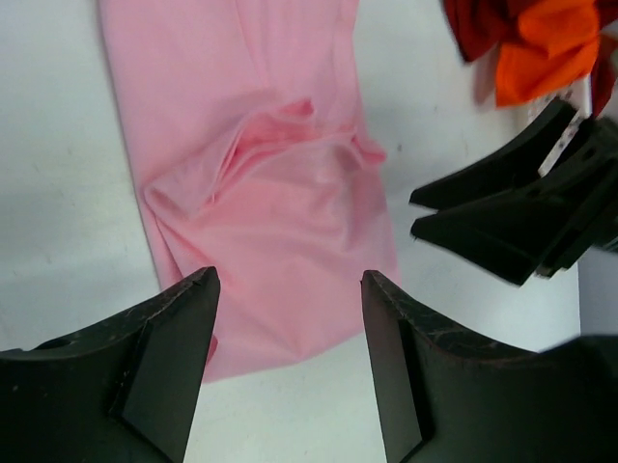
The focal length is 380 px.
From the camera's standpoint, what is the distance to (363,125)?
35.8 centimetres

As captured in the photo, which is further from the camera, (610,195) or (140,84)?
(140,84)

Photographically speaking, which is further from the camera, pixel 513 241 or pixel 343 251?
pixel 343 251

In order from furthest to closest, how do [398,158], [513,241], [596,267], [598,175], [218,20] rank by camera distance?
[596,267], [398,158], [218,20], [513,241], [598,175]

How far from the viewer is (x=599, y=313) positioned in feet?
2.142

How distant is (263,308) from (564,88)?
1.366 feet

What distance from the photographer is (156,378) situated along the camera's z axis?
0.298 feet

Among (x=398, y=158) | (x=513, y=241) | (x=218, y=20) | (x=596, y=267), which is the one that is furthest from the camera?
(x=596, y=267)

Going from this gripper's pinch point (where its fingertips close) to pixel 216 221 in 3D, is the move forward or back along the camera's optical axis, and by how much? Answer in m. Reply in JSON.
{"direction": "forward", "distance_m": 0.133}

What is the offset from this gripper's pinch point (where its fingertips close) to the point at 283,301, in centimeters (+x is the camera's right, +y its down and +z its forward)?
(-1.0, 3.9, 16.8)

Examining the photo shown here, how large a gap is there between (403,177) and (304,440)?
10.56 inches

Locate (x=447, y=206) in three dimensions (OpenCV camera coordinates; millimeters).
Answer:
(115, -22, 298)

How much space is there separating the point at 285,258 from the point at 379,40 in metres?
0.232

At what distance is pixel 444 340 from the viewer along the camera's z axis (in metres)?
0.079

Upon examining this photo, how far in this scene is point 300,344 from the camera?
323mm

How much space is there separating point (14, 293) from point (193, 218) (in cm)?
11.4

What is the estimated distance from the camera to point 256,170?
283mm

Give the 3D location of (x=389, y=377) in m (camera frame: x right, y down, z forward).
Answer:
(0.023, 0.038, 0.101)

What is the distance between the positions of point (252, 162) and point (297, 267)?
0.329 feet

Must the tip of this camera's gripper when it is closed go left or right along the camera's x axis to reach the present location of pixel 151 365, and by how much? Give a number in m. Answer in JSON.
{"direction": "left", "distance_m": 0.030}

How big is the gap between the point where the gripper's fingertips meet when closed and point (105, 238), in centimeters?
15.6

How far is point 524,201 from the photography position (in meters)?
0.228

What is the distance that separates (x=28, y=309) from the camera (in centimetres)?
22.4

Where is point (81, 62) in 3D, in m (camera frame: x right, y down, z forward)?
(-0.137, -0.108, 0.233)

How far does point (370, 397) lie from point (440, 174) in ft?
0.823

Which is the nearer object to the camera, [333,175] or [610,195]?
[610,195]

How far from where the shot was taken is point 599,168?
204 millimetres
